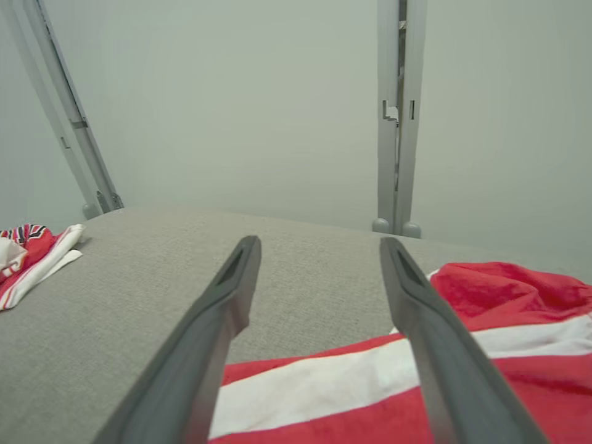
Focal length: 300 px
Point (327, 357) lies at roughly 20.7cm from the camera.
Looking at point (264, 345) and point (411, 29), what sits nearer the lens is point (264, 345).
The scene depth at point (2, 242) is 40.9cm.
From where the picture was taken, point (41, 16) is about 86.1cm away.
